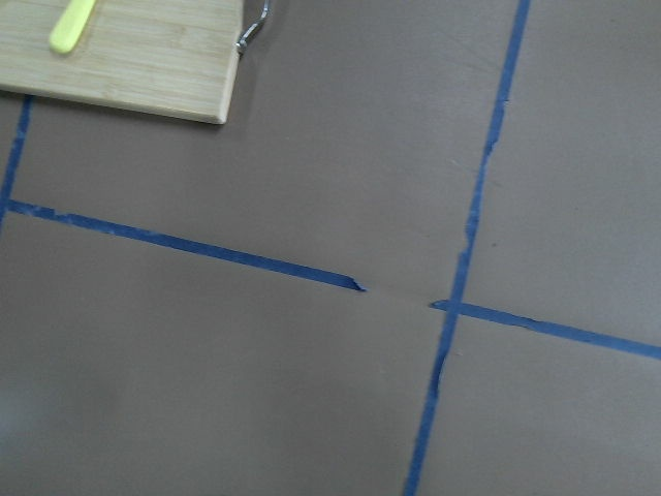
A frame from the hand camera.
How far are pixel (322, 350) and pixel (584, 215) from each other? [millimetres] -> approx. 244 mm
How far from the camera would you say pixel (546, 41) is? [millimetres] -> approx. 406 mm
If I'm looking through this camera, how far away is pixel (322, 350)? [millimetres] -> approx. 395 mm
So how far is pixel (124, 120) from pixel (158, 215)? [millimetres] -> approx. 88 mm
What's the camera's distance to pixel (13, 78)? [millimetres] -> approx. 405 mm
